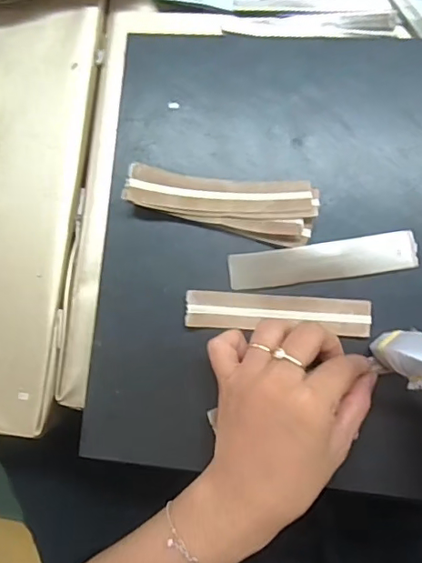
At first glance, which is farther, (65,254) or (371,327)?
(65,254)

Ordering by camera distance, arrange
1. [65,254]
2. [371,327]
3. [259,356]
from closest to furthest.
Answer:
1. [259,356]
2. [371,327]
3. [65,254]

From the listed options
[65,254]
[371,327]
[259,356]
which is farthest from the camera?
[65,254]

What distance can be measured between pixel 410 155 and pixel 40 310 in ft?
0.922

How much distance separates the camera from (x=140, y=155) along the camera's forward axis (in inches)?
14.36

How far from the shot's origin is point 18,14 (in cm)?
40.1

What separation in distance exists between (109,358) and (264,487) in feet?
0.461

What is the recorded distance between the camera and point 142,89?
1.225 ft

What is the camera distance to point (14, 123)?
393 mm

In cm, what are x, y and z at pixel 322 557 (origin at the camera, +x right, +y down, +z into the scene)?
(9.8, 24.3, 44.2)

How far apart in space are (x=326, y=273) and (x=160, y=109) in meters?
0.164

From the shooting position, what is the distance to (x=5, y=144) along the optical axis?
0.391 metres

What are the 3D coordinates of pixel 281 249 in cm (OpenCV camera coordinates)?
(4.6, -2.1, 34.5)

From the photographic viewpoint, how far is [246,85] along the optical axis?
0.368 metres

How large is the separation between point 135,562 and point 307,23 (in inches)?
15.03

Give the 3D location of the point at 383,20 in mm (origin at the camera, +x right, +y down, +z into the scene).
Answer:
(120, -182, 380)

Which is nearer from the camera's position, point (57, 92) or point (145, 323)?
point (145, 323)

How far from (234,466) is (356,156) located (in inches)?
8.56

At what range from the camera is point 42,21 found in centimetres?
40.0

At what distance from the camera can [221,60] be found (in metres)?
0.374

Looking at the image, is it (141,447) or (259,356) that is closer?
(259,356)

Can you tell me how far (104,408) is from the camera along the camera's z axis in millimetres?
349

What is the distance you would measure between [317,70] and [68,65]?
186 mm
